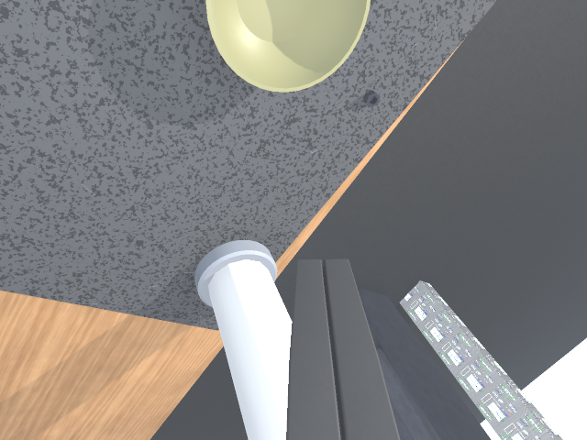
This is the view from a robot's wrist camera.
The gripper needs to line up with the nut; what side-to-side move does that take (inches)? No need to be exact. Right 3 inches.
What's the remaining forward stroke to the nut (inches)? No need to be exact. 11 inches.
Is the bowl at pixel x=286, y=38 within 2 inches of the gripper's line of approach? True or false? True.
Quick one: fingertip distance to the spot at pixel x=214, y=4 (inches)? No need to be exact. 9 inches.
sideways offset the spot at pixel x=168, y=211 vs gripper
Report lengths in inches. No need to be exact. Left 5 inches.
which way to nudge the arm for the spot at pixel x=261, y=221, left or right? Left.
